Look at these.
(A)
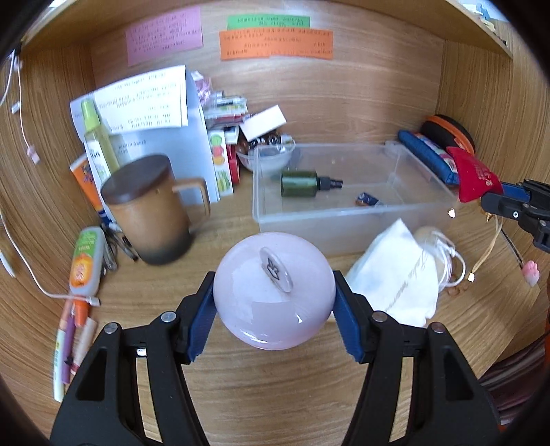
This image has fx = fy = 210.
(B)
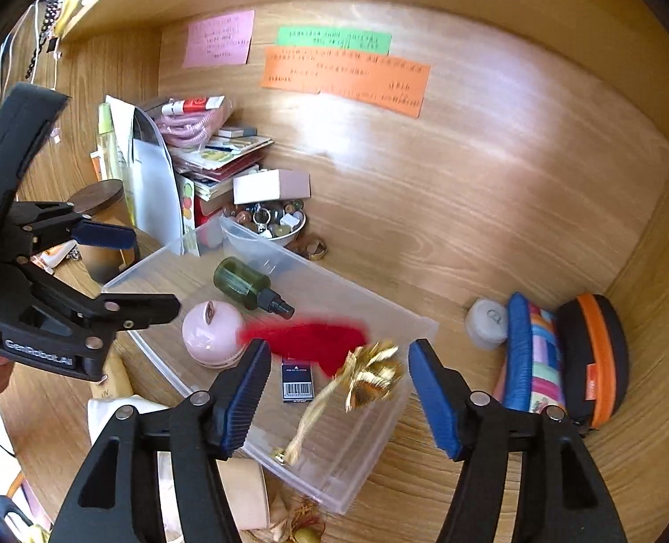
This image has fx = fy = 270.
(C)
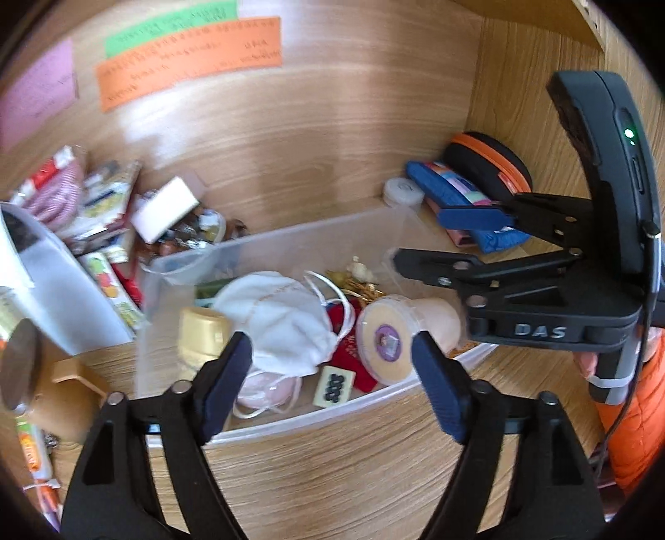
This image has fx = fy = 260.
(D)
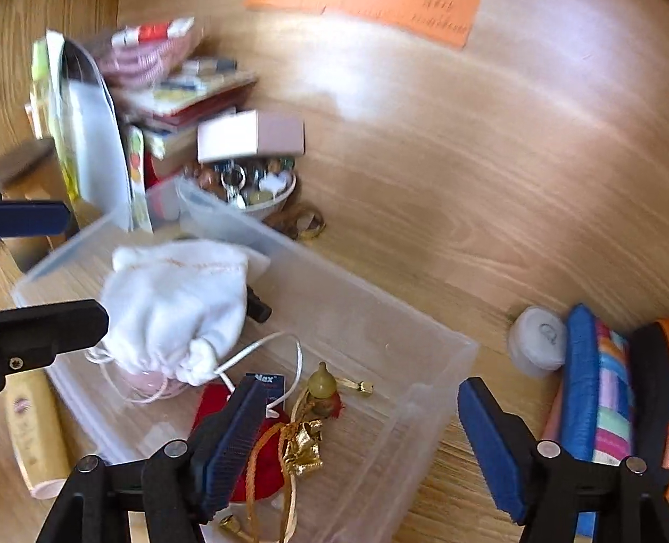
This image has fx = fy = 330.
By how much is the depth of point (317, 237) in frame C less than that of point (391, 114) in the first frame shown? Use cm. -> 16.0
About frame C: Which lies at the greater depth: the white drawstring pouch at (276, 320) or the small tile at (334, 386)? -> small tile
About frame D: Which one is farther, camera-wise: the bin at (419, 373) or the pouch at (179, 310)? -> bin
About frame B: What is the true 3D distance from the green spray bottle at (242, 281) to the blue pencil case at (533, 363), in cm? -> 30.4
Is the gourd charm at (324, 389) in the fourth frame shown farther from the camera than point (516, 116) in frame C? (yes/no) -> no
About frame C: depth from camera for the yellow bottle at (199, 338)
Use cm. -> 14.2
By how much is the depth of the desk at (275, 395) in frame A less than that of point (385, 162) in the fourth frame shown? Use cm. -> 14.1
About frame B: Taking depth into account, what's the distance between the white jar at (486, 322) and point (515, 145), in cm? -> 20.7
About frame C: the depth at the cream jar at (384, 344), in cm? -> 17.6
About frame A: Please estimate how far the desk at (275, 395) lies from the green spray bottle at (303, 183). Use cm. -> 26.5
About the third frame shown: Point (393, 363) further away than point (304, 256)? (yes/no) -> no
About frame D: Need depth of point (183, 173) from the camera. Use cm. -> 28.3
